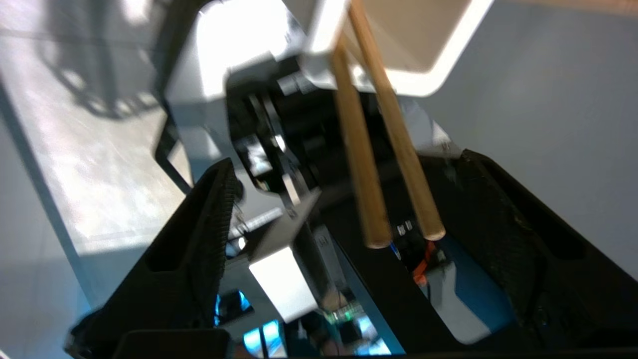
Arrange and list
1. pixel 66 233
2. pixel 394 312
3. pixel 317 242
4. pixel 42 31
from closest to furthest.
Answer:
pixel 394 312 → pixel 317 242 → pixel 42 31 → pixel 66 233

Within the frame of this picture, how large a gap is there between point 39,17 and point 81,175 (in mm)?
362

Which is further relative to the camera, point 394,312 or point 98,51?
point 98,51

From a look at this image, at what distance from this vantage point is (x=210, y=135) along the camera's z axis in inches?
21.20

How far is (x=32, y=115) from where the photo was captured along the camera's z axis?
641 millimetres

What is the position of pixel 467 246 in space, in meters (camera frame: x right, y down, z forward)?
(0.147, 0.059, 0.314)

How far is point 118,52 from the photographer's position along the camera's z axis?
61.5 centimetres

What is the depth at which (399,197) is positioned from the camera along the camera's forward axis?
0.374 metres

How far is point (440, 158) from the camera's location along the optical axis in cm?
40.3

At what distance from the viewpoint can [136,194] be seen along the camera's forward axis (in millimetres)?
872

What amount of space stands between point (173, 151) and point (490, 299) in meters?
0.523

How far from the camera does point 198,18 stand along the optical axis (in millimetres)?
407

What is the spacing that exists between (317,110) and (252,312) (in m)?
0.391

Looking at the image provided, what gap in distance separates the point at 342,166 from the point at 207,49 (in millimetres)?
244

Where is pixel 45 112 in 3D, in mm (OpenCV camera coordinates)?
(-549, -147, 647)

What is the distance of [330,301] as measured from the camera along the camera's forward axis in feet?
1.527

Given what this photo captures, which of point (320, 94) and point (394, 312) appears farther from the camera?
point (320, 94)
